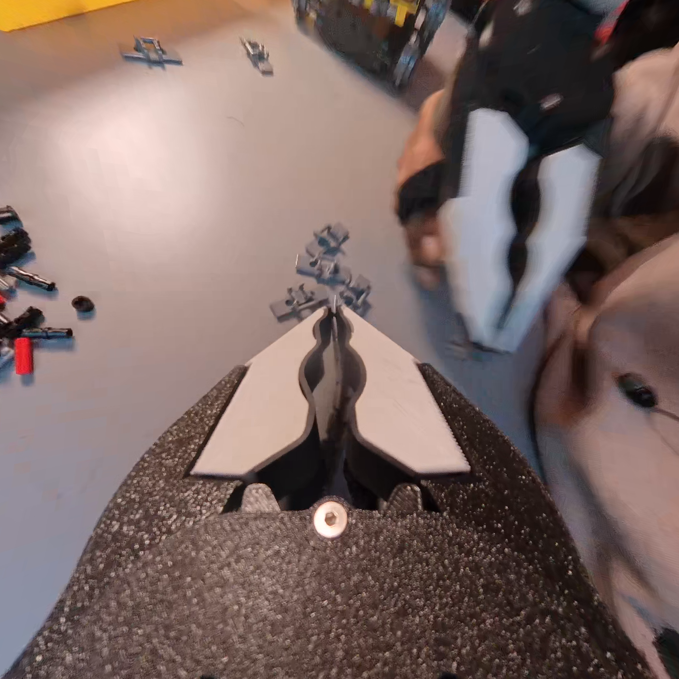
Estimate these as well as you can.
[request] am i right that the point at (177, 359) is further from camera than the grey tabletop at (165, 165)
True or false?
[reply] False
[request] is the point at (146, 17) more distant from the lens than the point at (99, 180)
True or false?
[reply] True
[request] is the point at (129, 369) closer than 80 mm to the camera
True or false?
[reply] False
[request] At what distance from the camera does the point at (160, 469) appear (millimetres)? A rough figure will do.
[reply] 64
